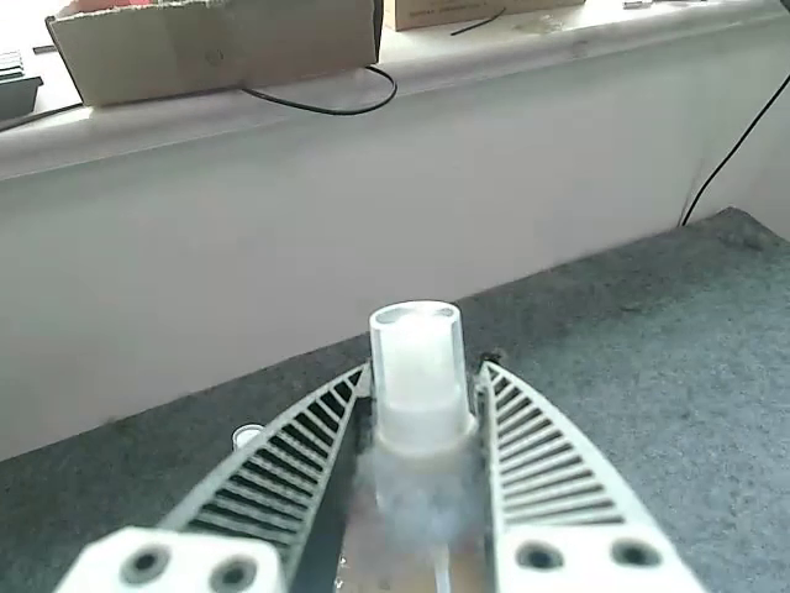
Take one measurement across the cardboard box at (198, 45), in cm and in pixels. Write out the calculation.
Actual span ≈ 18.0 cm
Opposite edges: (65, 61), (380, 24)
Apparent span = √((380 − 65)² + (61 − 24)²) = 317 px
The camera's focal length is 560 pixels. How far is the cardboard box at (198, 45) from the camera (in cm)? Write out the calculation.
Depth = focal length × actual span / apparent span = 560 × 18.0 / 317 = 31.8 cm
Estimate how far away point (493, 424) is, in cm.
11.0
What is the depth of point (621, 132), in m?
0.553
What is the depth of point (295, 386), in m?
0.508
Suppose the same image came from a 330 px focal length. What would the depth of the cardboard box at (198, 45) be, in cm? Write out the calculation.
Depth = focal length × actual span / apparent span = 330 × 18.0 / 317 = 18.7 cm
